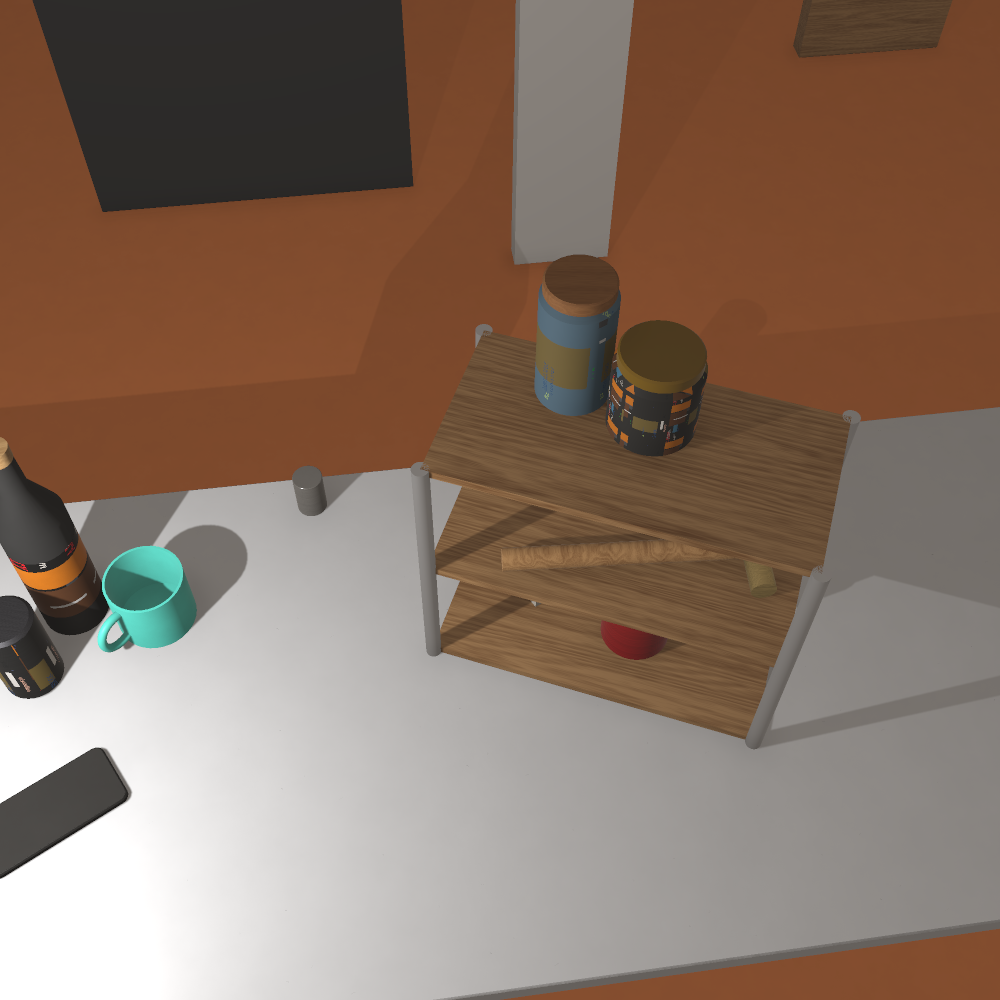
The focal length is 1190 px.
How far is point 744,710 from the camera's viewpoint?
4.373 feet

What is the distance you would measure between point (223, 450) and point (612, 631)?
5.119ft

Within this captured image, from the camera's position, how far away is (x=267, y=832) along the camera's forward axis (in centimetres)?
125.5

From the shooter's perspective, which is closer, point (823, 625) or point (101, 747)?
point (101, 747)

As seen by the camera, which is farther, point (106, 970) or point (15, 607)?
point (15, 607)

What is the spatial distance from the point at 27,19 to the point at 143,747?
317.5 centimetres

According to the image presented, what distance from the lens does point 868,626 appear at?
1.410 meters

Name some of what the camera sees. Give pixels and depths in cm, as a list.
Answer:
- cylinder [309,490]: 145.8 cm
- can [26,651]: 127.6 cm

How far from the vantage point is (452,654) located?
1382mm

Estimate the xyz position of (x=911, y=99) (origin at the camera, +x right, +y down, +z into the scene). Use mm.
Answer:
(1209, -1177, 3495)

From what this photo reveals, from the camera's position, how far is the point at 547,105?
8.809 feet

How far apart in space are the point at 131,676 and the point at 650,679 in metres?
0.594

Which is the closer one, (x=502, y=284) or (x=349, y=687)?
(x=349, y=687)

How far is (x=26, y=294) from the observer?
2.984m

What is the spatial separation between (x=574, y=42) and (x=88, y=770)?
75.16 inches

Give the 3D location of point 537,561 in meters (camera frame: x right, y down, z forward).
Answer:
(0.039, 0.063, 1.226)

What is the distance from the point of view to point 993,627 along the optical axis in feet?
4.628

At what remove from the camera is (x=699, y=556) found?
123.6cm
